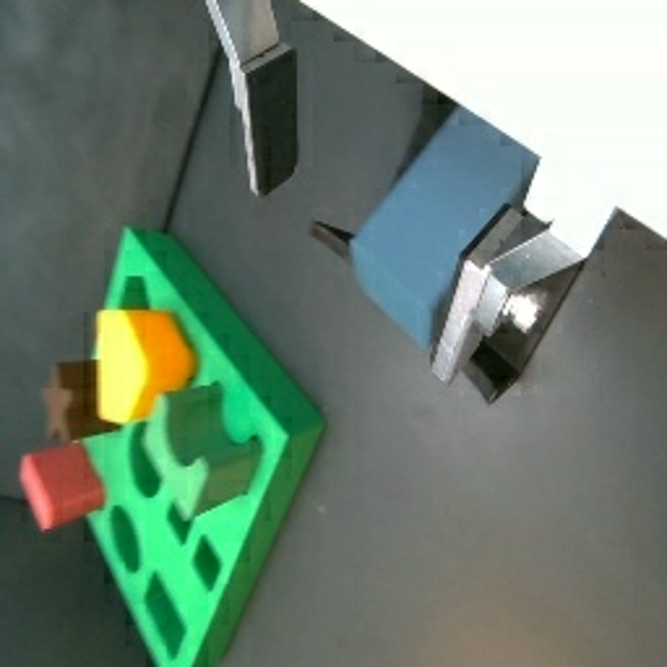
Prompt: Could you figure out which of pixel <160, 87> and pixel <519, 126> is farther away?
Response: pixel <160, 87>

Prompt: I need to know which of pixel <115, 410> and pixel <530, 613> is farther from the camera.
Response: pixel <115, 410>

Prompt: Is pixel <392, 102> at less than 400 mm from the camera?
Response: Yes.

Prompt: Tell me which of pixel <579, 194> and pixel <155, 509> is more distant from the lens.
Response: pixel <155, 509>

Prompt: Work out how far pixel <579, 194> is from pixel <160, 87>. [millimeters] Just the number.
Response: 380

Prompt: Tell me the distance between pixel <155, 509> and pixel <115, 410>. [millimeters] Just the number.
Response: 95

